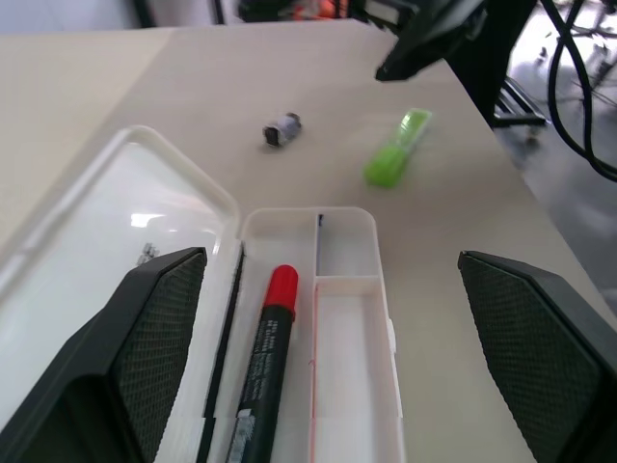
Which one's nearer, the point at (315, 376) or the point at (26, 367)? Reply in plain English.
Should be the point at (26, 367).
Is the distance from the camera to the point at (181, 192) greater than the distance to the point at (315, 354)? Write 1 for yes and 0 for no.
1
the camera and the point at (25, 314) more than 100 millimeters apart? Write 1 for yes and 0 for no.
1
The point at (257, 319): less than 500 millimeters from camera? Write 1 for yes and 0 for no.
1
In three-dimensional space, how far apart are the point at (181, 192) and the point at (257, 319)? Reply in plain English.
About 88 millimeters apart.
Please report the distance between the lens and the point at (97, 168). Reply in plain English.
183 millimeters.
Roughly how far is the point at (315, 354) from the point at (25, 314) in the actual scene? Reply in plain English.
About 125 millimeters, straight-line.
